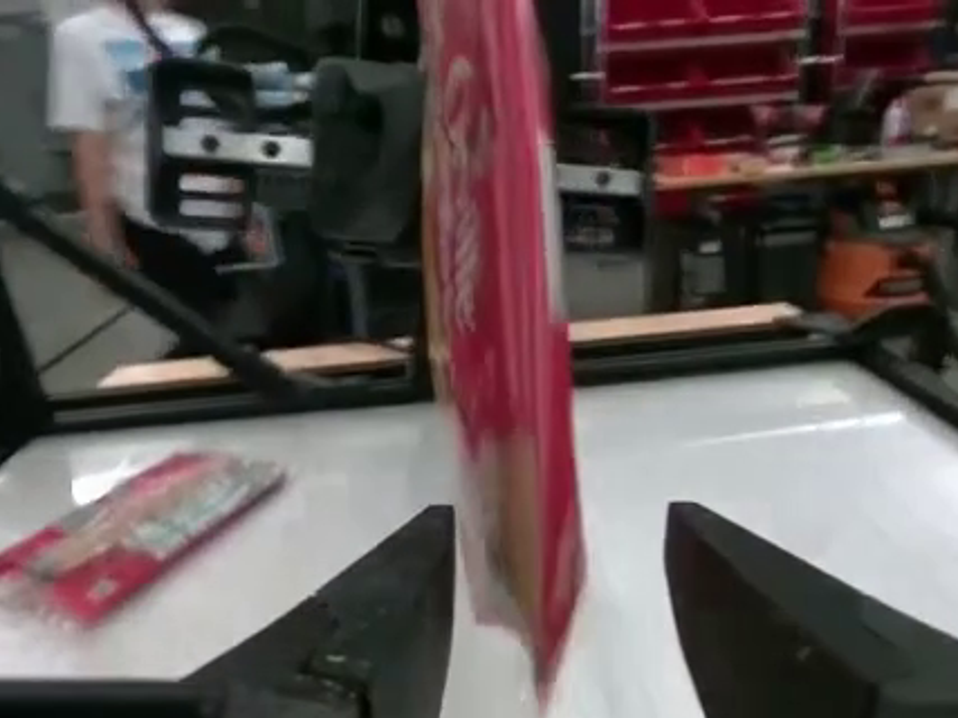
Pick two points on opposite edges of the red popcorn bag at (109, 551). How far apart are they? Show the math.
Actual size ≈ 17.0 cm
Opposite edges: (15, 607), (261, 462)
Apparent size = √((261 - 15)² + (607 - 462)²) = 286 px
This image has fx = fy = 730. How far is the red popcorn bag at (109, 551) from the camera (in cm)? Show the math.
Depth = focal length · actual size / apparent size = 730 · 17.0 / 286 = 43.4 cm
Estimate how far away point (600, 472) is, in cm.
48.8
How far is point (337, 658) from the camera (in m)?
0.061
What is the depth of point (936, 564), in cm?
37.6
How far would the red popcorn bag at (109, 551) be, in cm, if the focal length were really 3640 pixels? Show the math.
Depth = focal length · actual size / apparent size = 3640 · 17.0 / 286 = 216.4 cm
